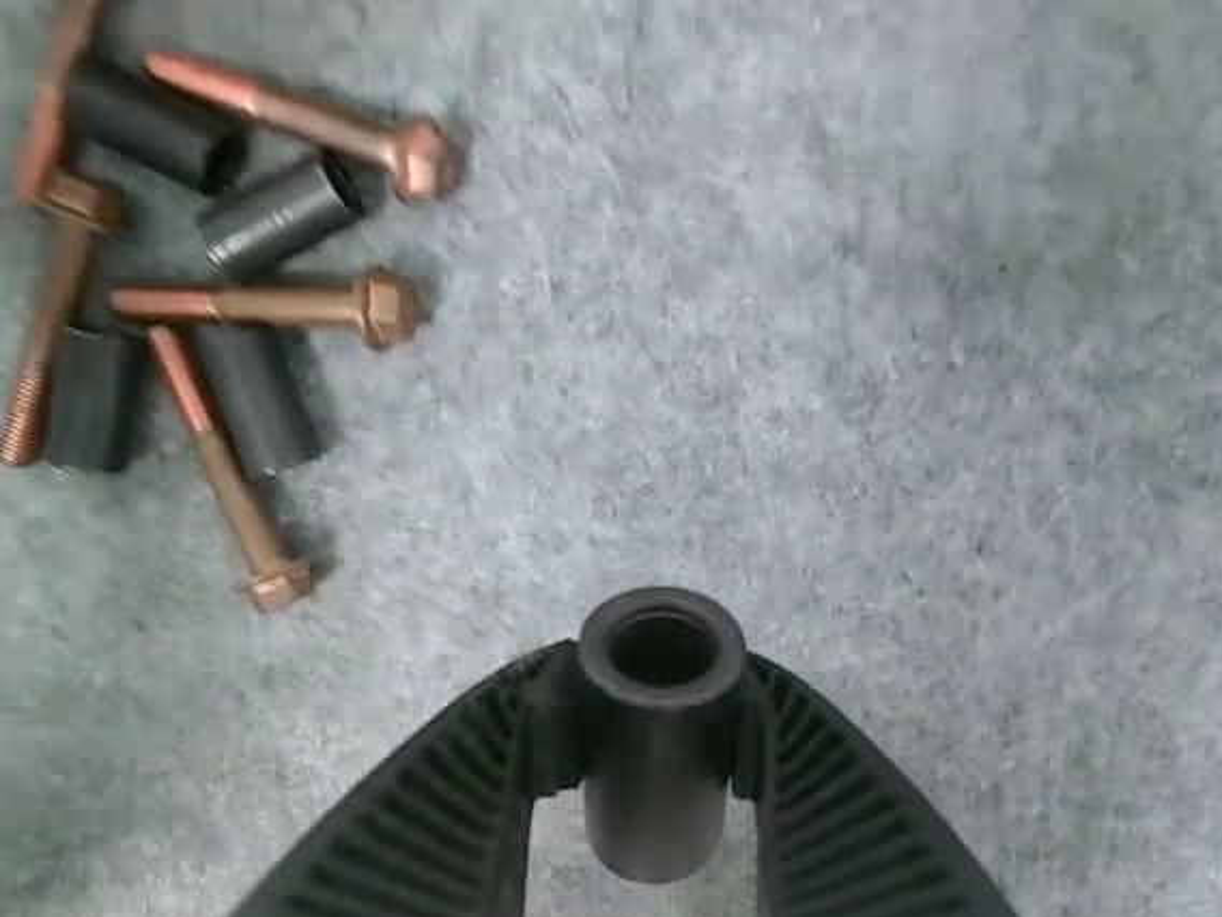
| the black sleeve width (cm) | 1.8 |
| the black sleeve depth estimate (cm) | 12.4 |
